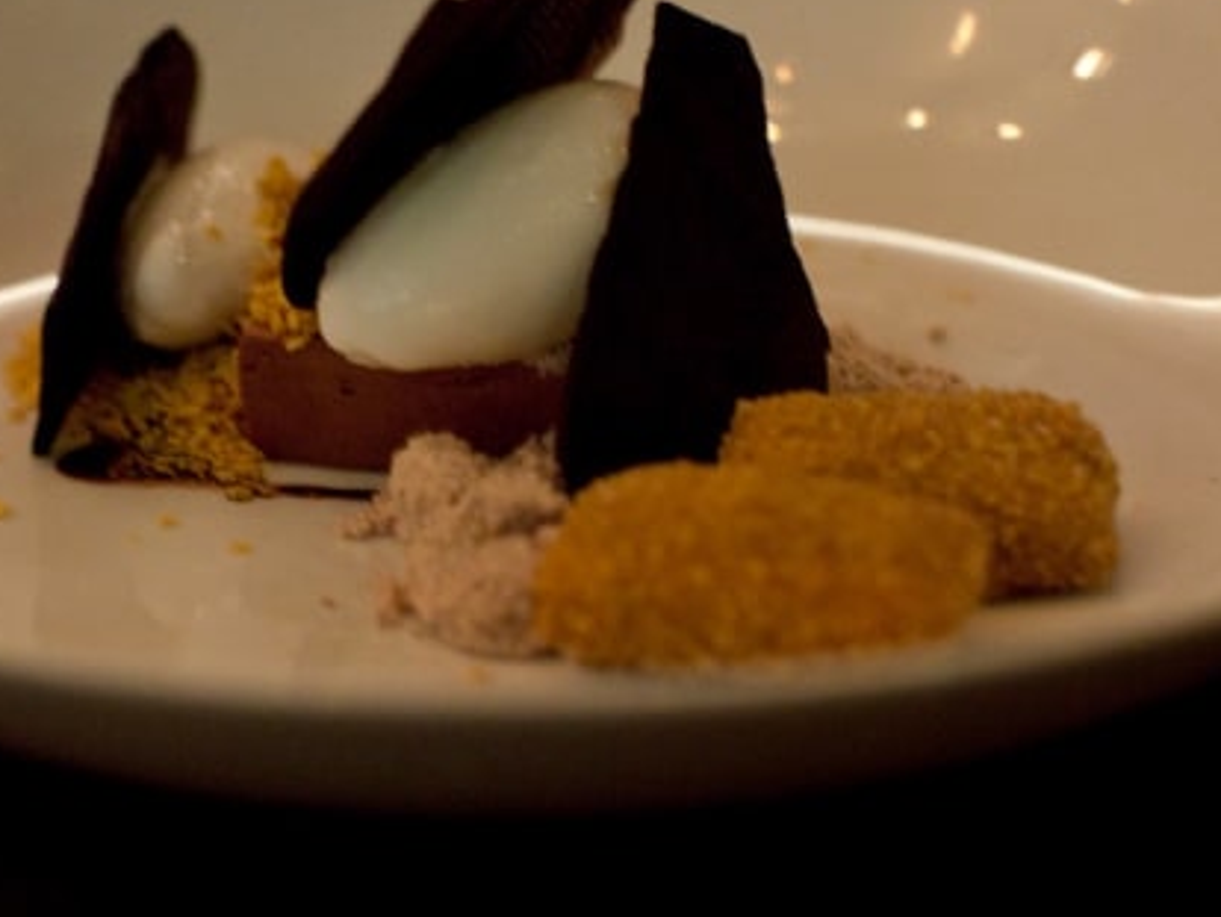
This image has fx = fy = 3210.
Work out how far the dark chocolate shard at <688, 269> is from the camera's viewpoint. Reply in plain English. The dark chocolate shard at <688, 269> is at a depth of 409 millimeters.
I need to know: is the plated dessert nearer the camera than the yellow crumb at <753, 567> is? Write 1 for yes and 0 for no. 0
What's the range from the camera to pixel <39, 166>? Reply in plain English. The distance between the lens and pixel <39, 166> is 532 millimeters.
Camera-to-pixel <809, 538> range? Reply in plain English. Seen from the camera, pixel <809, 538> lies at a depth of 344 millimeters.
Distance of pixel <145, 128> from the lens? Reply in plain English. Pixel <145, 128> appears at a camera distance of 474 millimeters.
